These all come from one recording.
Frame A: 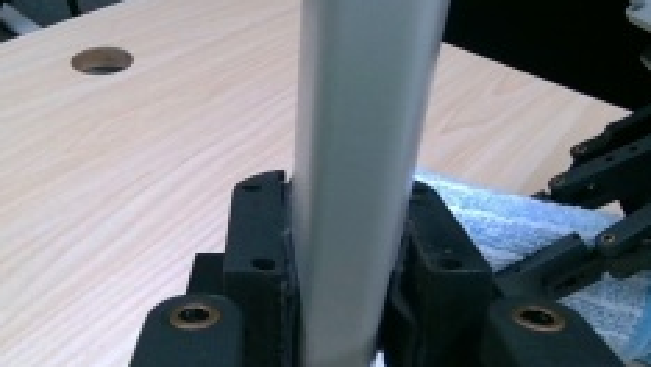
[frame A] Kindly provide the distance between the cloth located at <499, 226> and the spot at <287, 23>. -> 0.376 m
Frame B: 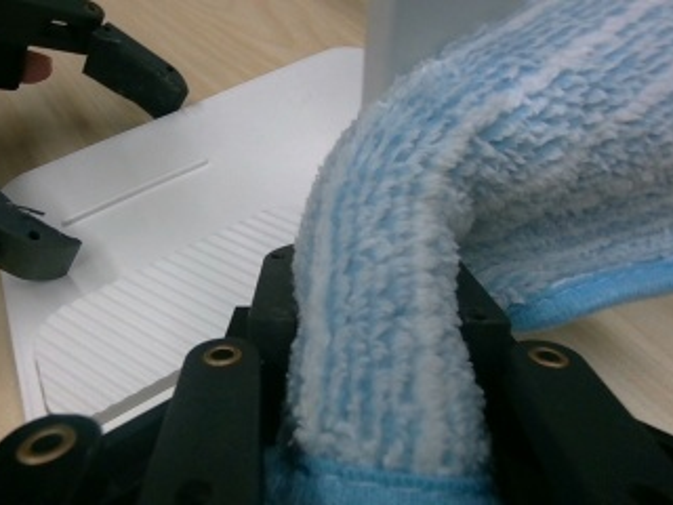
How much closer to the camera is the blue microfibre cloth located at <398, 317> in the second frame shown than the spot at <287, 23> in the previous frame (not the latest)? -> 0.509 m
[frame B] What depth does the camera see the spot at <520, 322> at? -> 0.106 m
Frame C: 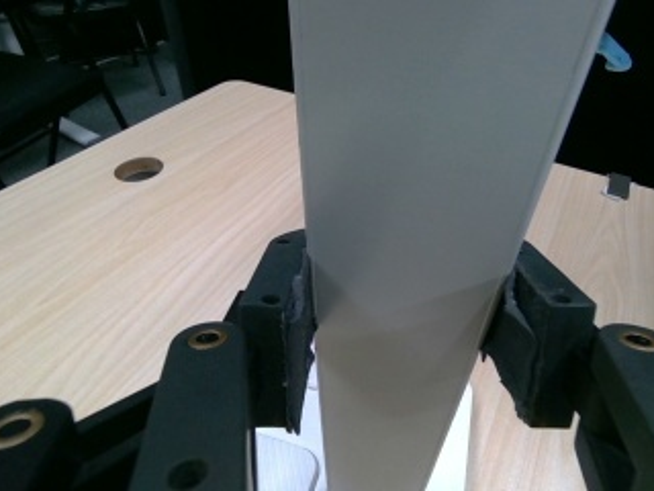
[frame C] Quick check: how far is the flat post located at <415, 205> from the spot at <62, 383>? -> 0.300 m
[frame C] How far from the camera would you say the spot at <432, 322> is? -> 0.091 m
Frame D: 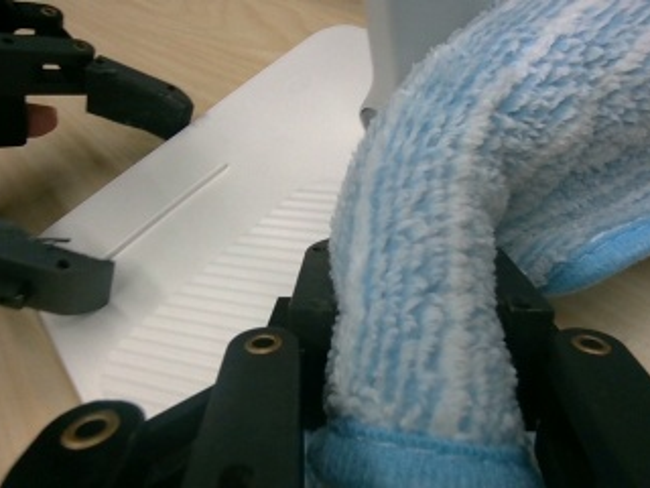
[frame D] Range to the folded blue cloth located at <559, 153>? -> 0.074 m
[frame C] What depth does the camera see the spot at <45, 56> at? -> 1.929 m
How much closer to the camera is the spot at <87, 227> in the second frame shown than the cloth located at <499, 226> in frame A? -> 0.105 m
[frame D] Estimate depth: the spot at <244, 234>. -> 0.145 m
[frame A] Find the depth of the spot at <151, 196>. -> 0.362 m
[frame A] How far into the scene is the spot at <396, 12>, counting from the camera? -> 0.062 m
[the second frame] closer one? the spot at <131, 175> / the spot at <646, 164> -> the spot at <646, 164>
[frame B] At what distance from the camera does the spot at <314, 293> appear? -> 0.075 m
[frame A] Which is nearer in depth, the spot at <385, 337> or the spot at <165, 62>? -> the spot at <385, 337>
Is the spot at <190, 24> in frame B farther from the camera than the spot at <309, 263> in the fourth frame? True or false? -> true
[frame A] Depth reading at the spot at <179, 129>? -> 0.422 m
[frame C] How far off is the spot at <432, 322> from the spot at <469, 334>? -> 0.008 m
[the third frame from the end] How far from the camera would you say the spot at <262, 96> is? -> 0.196 m
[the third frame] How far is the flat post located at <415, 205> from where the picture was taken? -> 0.076 m
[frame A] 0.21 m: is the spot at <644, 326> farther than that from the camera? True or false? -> true
